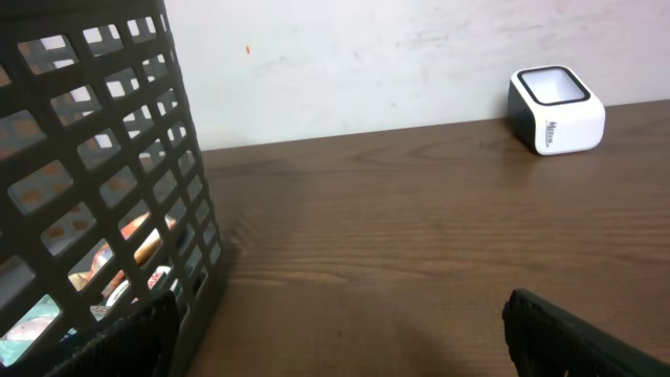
Query: What translation, sideways and vertical only, points the jaws at the grey basket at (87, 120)? Reply in plain English.
Result: Lining up the fingers on the grey basket means moving them 11.9 centimetres left and 3.1 centimetres up.
Query: What's the forward offset of the grey basket from the fingertips along the tool axis? Reply in plain English.
Result: The gripper's remaining advance to be level with the grey basket is 8.7 centimetres.
